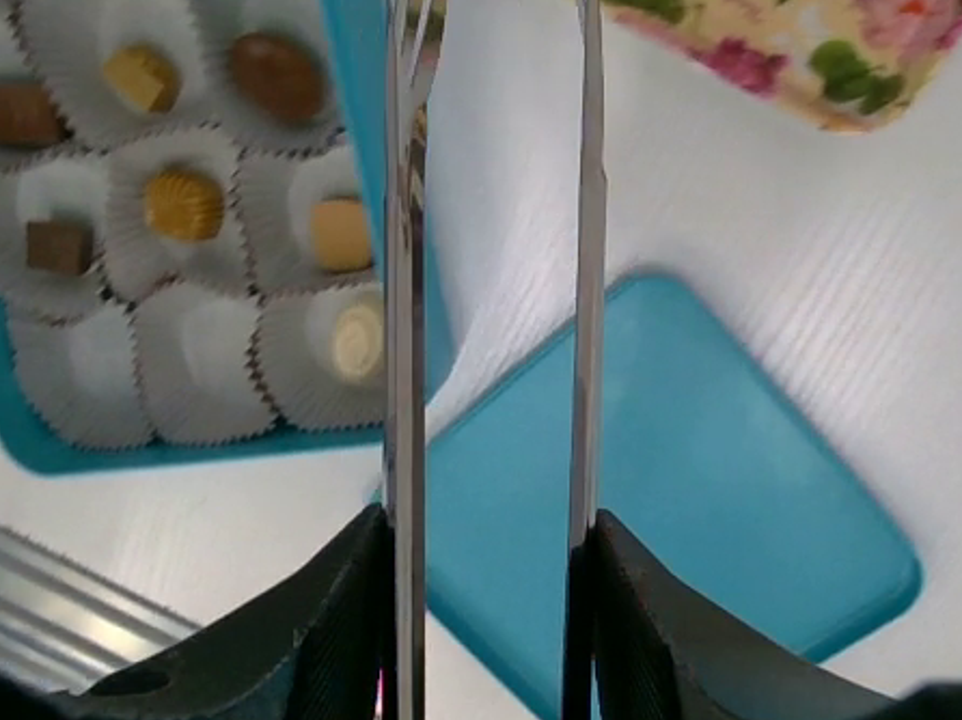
Suppose a sheet of paper hides the photo's right half. Would most of the floral tray at [829, 9] be hidden? Answer: Yes
Does hugging the right side of the frame give less or more clearance from the floral tray at [829, 9] than hugging the left side? Answer: Less
